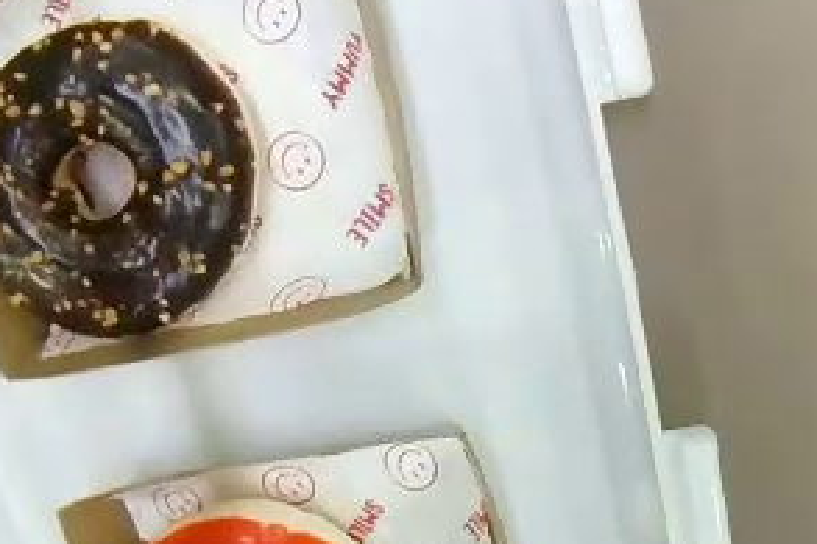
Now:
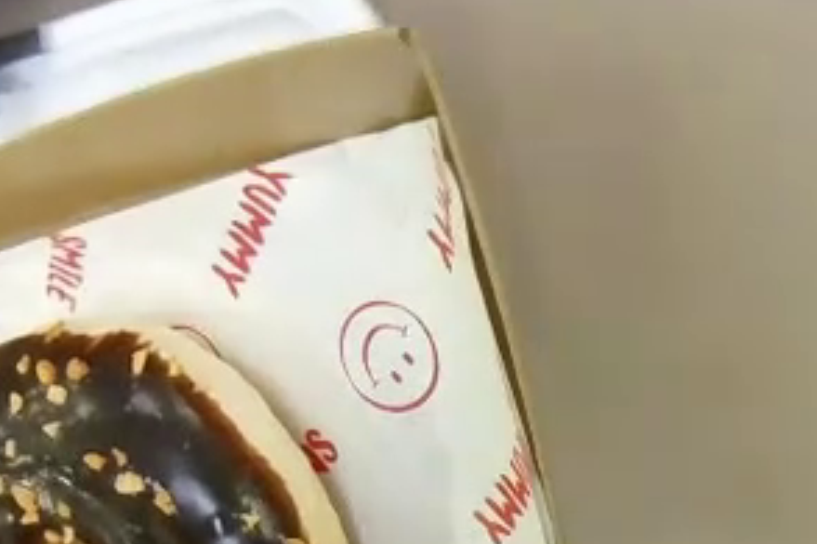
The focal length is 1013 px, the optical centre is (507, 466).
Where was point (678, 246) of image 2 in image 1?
out of view
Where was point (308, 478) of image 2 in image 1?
moved
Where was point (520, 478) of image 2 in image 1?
moved
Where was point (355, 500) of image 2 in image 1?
moved
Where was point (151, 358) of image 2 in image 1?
moved
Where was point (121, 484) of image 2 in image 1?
moved
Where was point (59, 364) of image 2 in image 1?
moved
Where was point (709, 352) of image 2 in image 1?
out of view
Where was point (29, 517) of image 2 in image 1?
moved
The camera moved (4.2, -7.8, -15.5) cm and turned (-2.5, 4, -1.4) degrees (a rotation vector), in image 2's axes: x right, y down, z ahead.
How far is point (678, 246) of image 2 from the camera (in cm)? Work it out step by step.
Match in image 1: out of view, so can't triangulate
Depth by eye ≈ 40.2 cm
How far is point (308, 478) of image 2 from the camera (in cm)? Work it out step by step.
Match in image 1: it moved, so can't triangulate
Depth by eye ≈ 14.7 cm
